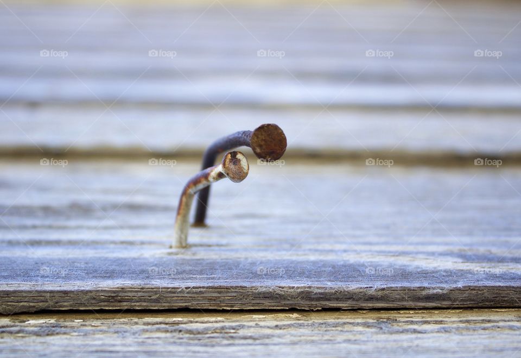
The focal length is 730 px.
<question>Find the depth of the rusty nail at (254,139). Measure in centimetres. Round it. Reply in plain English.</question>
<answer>The depth of the rusty nail at (254,139) is 18 cm.</answer>
